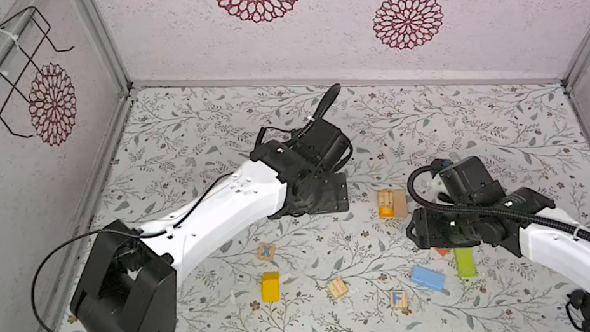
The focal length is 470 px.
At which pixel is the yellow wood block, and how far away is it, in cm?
(270, 282), 88.4 cm
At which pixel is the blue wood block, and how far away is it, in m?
(421, 276), 0.902 m
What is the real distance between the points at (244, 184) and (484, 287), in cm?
57.4
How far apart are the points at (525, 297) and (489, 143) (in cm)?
36.7
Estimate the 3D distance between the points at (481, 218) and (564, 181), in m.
0.522
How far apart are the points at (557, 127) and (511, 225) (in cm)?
66.4
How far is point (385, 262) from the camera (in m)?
0.928
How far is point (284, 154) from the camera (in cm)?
61.9
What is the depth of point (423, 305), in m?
0.874
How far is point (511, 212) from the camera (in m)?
0.603
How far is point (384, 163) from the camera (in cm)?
107.9
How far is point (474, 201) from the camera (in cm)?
66.0
